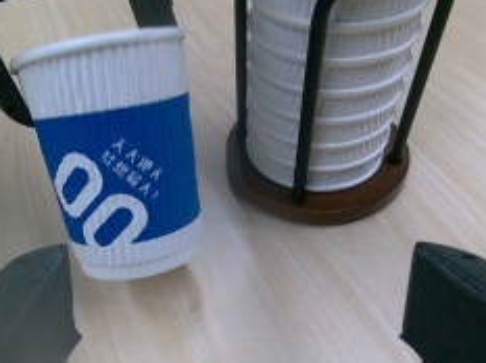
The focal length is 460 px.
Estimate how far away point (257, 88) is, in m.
0.224
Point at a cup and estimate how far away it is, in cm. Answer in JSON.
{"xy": [103, 82], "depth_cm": 15.0}
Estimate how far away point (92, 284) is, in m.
0.238
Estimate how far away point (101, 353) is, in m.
0.214
